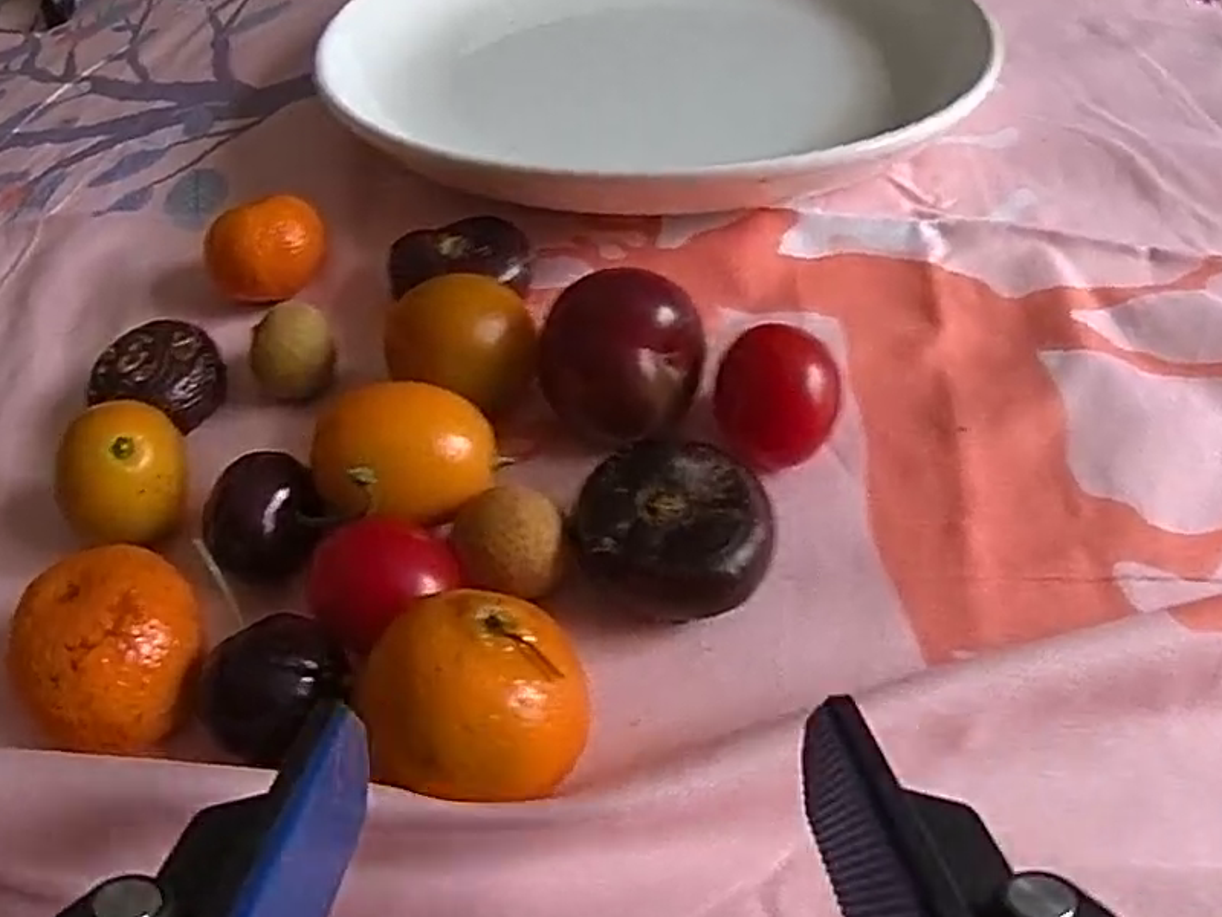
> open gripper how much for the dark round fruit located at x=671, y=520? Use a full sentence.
The estimated width of the dark round fruit located at x=671, y=520 is 4.1 centimetres.
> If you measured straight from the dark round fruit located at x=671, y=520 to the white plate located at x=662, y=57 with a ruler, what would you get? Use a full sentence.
A string stretched from the dark round fruit located at x=671, y=520 to the white plate located at x=662, y=57 would measure 23.6 centimetres.
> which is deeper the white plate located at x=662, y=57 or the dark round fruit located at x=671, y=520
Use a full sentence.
Between the white plate located at x=662, y=57 and the dark round fruit located at x=671, y=520, the more distant from the lens is the white plate.
